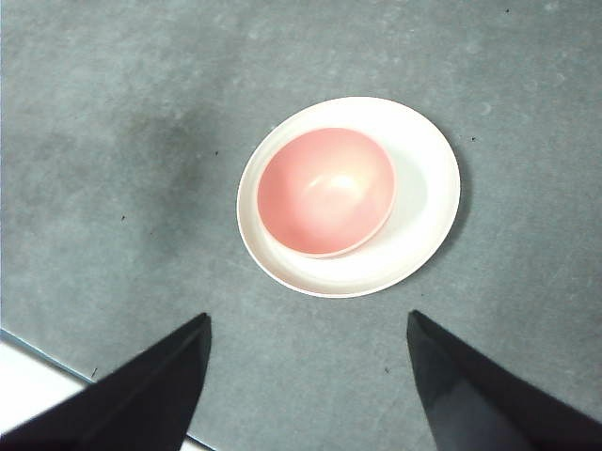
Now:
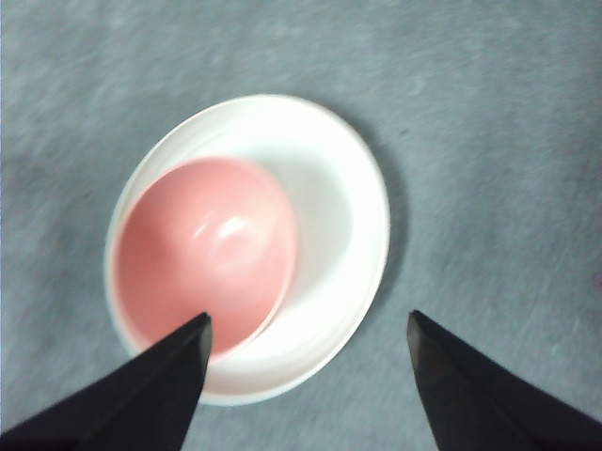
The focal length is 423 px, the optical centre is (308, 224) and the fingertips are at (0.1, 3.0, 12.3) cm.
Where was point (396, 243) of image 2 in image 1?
[460, 213]
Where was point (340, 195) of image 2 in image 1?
[420, 174]
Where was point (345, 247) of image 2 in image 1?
[421, 209]
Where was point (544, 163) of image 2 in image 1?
[575, 173]
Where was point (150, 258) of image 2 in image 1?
[277, 193]
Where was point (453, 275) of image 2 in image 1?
[502, 240]
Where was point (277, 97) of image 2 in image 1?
[382, 99]
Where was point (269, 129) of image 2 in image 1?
[371, 121]
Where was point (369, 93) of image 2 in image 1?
[449, 109]
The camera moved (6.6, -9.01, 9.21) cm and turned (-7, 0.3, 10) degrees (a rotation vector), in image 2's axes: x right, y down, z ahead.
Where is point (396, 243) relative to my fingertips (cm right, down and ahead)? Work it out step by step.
Match in image 1: (460, 213)
Lens distortion: small
Corrected for the turn = (460, 213) rotated by (7, -0.3, -10) degrees = (451, 135)
Parallax in y = 135 − 243 = -108 px
Pixels from centre = 135 − 224 = -89 px
Depth = (focal length × move down − pixels from centre × move ahead) ÷ parallax = (423 × (-9.01) − (-89) × 9.21) ÷ (-108) = (-3811.23 − (-819.69)) ÷ (-108) = -2991.54 ÷ (-108) = 27.7 cm
Right of the camera = (x − centre x) × depth ÷ focal length = (396 − 308) × 27.7 ÷ 423 = 5.8 cm
Down from the camera = (y − centre y) × depth ÷ focal length = (243 − 224) × 27.7 ÷ 423 = 1.2 cm
From the fingertips = (right, down, depth) − fingertips = (5.8, 1.2, 27.7) − (0.1, 3.0, 12.3) = (5.7, -1.8, 15.4) cm
Would the fingertips close on that exact spot? no
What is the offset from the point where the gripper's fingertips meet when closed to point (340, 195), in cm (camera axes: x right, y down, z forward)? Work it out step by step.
Match in image 1: (420, 174)
Lens distortion: small
Corrected for the turn = (420, 174) rotated by (7, -0.3, -10) degrees = (405, 102)
Parallax in y = 102 − 195 = -93 px
Pixels from centre = 102 − 224 = -122 px
Depth = (focal length × move down − pixels from centre × move ahead) ÷ parallax = (423 × (-9.01) − (-122) × 9.21) ÷ (-93) = (-3811.23 − (-1123.62)) ÷ (-93) = -2687.61 ÷ (-93) = 28.9 cm
Right of the camera = (x − centre x) × depth ÷ focal length = (340 − 308) × 28.9 ÷ 423 = 2.2 cm
Down from the camera = (y − centre y) × depth ÷ focal length = (195 − 224) × 28.9 ÷ 423 = -2.0 cm
From the fingertips = (right, down, depth) − fingertips = (2.2, -2.0, 28.9) − (0.1, 3.0, 12.3) = (2.1, -5.0, 16.6) cm
Would the fingertips close on that exact spot? no
